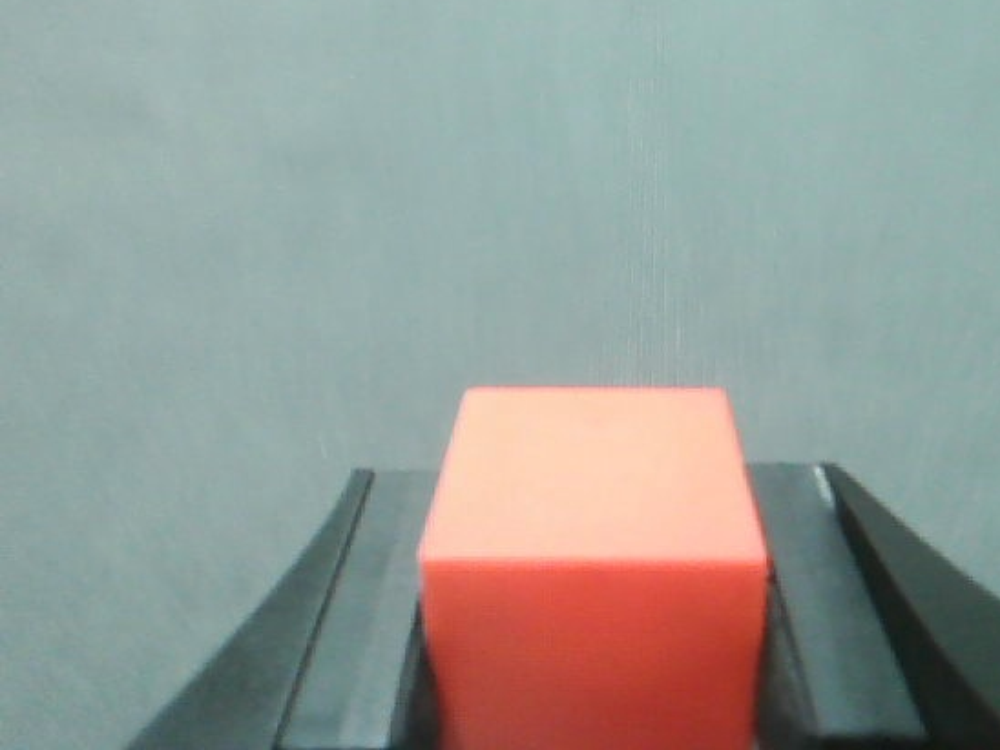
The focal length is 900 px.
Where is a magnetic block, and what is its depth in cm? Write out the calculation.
Location: (593, 548)
Edge pixels: (422, 569), (767, 569)
Size in the image = 767 − 422 = 345 px
Physical size ≈ 3.4 cm
Depth = focal length × physical size / size in the image = 900 × 3.4 / 345 = 8.9 cm
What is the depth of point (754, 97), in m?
0.509
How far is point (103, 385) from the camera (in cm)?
37.7
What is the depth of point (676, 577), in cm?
8.8
